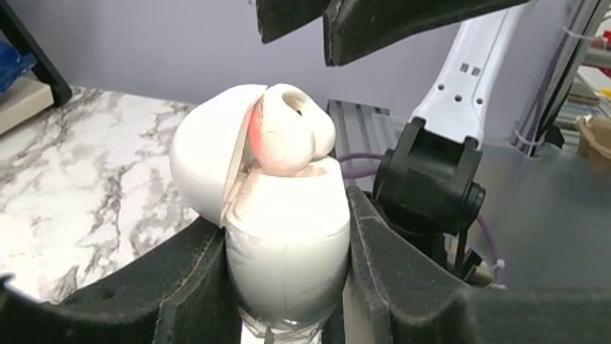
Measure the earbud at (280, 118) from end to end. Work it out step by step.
Real size ≈ 2.1 cm
Opposite edges: (265, 92), (308, 164)
Apparent size = √((308 − 265)² + (164 − 92)²) = 84 px
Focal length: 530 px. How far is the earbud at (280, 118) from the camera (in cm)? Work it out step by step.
Depth = focal length × real size / apparent size = 530 × 2.1 / 84 = 13.2 cm
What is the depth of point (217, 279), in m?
0.10
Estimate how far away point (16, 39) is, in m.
0.61
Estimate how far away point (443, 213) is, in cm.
42.0
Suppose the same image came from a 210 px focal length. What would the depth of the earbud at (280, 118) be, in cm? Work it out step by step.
Depth = focal length × real size / apparent size = 210 × 2.1 / 84 = 5.2 cm
